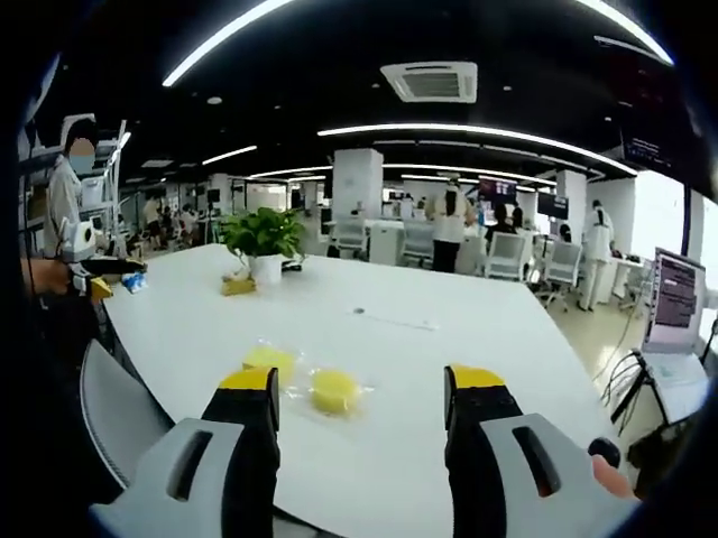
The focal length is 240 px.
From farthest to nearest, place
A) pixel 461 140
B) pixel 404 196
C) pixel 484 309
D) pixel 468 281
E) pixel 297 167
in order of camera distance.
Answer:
pixel 404 196 > pixel 297 167 > pixel 461 140 > pixel 468 281 > pixel 484 309

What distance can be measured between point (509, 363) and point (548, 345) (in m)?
0.181

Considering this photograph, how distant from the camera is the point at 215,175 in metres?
4.738

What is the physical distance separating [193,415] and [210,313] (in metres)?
0.432

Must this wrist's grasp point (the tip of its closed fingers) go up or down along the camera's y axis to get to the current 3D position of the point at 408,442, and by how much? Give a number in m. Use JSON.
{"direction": "down", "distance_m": 0.217}

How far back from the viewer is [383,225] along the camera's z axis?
3.304 metres

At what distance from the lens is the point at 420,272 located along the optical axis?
116.3cm

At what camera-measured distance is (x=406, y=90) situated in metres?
2.107

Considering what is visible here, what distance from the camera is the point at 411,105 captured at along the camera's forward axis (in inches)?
112.76

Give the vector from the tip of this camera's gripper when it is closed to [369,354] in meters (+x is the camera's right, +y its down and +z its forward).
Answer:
(0.009, 0.152, 0.393)

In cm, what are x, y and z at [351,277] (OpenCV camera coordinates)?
(-4.2, 5.7, 106.9)

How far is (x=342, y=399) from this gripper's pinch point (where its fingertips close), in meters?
0.272

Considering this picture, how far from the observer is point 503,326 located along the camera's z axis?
2.042 ft

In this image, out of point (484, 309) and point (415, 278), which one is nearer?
point (484, 309)

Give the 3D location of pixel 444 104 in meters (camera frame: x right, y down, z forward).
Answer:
(1.188, -2.273, 2.656)

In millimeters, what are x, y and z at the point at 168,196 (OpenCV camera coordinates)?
(-4668, -1656, 4185)

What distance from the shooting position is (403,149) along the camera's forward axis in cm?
541.6

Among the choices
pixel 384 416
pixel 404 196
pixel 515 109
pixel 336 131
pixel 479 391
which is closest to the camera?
pixel 479 391

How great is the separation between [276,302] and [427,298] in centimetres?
54.5

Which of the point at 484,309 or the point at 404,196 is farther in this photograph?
the point at 404,196

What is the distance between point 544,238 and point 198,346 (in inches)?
155.90

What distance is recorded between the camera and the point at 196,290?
2.642 feet

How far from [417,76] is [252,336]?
2.566m

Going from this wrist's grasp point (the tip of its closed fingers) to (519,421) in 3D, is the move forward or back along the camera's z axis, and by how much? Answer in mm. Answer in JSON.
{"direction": "back", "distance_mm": 75}

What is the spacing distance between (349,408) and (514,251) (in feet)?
8.450

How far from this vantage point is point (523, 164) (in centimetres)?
499.1

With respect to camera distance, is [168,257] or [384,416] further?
[168,257]
